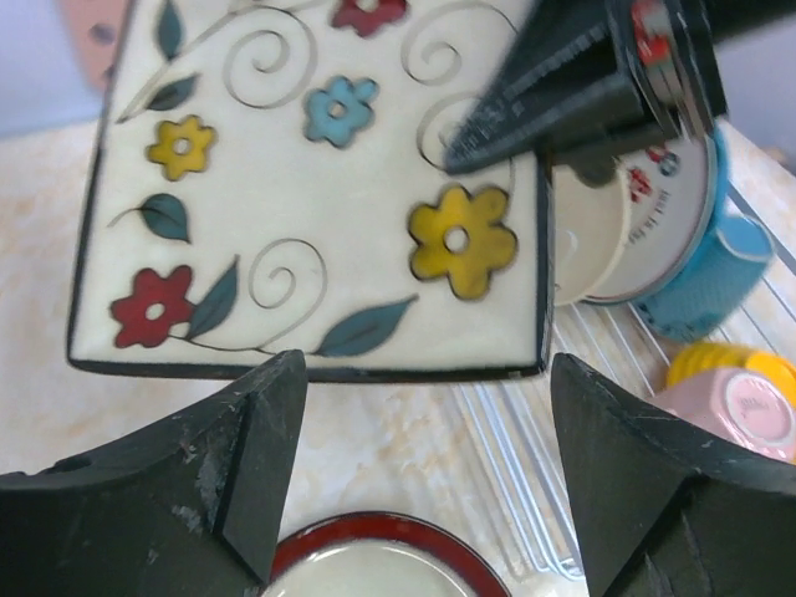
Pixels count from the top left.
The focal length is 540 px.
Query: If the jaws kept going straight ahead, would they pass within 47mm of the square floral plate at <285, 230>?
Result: No
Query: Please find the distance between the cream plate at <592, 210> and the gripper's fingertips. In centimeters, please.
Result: 33.2
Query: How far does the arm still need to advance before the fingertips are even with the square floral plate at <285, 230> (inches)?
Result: 3.6
